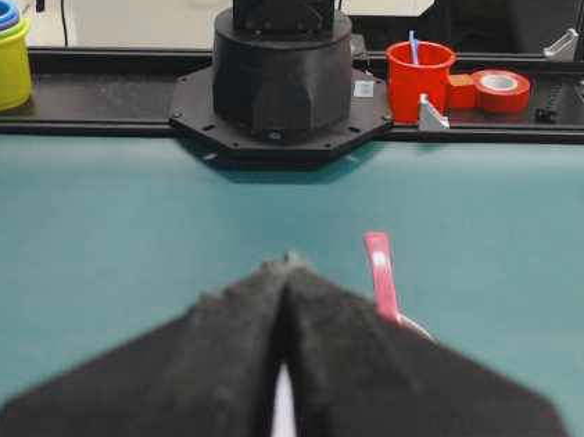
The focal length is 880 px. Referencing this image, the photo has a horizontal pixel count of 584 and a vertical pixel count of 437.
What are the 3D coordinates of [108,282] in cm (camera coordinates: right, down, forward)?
(-13.0, 4.5, 62.1)

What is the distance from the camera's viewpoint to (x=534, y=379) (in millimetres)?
547

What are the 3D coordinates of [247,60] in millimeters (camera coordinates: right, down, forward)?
(-38, -135, 759)

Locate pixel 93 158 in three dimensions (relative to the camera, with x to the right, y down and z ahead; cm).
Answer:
(-17.5, -5.3, 77.8)

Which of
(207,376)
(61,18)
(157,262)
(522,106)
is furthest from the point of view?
(61,18)

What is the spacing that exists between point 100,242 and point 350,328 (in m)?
0.595

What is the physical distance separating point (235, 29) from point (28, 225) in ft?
0.802

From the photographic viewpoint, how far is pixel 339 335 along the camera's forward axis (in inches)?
3.43

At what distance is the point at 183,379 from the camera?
0.244 ft

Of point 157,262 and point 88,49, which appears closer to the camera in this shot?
point 157,262

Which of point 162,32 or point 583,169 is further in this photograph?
point 162,32

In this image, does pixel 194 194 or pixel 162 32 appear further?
pixel 162 32

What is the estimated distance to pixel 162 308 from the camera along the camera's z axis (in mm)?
597

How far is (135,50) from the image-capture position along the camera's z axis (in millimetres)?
970

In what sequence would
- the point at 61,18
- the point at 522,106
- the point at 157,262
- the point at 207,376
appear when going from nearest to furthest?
1. the point at 207,376
2. the point at 157,262
3. the point at 522,106
4. the point at 61,18

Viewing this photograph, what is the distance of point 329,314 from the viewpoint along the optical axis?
0.094 m

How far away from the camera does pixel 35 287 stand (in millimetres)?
612

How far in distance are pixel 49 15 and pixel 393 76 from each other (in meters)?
0.710

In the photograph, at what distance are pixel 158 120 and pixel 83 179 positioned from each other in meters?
0.118

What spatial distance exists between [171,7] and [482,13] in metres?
0.778

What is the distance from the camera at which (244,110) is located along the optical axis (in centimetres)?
77.8

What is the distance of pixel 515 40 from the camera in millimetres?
1739

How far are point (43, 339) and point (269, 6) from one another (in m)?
0.340
